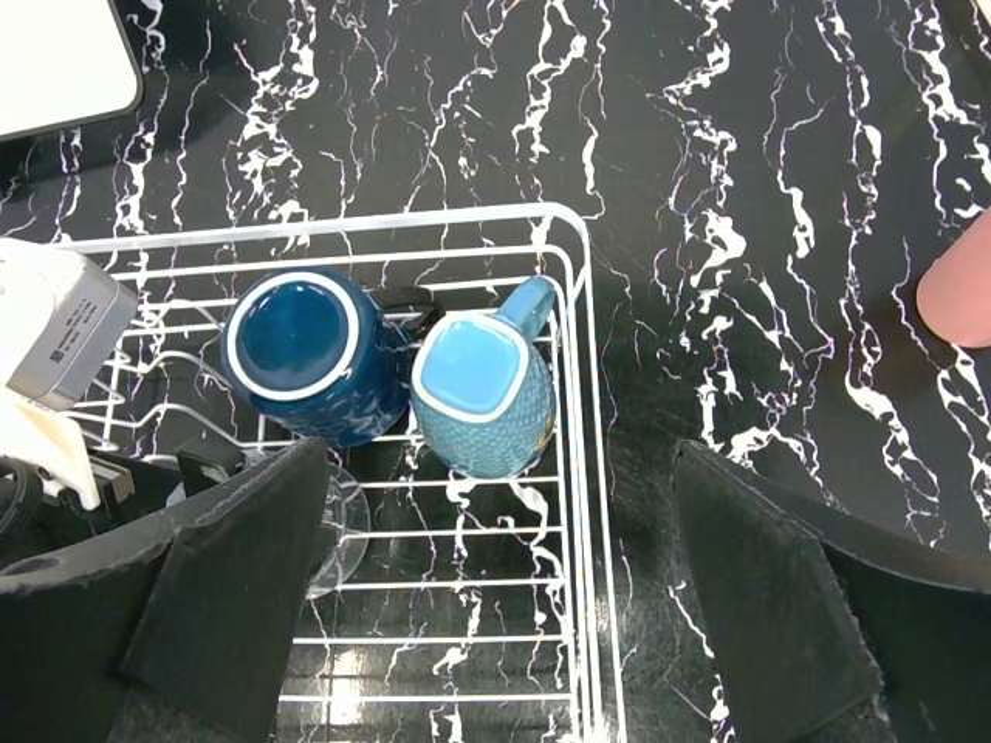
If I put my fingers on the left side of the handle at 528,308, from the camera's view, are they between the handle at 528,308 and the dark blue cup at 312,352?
yes

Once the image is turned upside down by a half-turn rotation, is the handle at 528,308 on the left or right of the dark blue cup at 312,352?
left

